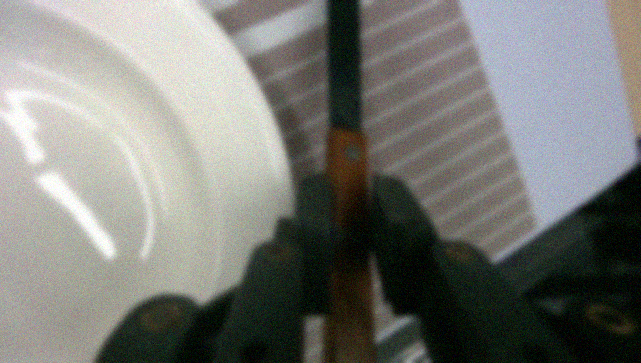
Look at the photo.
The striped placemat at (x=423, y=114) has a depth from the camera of 16.6 cm.
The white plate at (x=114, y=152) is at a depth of 12.5 cm.
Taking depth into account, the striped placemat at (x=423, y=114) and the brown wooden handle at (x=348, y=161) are 8.6 cm apart.
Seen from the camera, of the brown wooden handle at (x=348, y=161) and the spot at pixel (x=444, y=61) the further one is the spot at pixel (x=444, y=61).
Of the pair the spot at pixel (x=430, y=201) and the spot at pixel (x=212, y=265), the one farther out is the spot at pixel (x=430, y=201).
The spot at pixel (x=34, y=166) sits 12.1 cm from the camera.
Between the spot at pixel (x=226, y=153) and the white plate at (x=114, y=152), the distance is 4.7 cm.
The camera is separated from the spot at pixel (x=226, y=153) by 11.5 cm.
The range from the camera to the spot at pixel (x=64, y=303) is 12.7 cm.
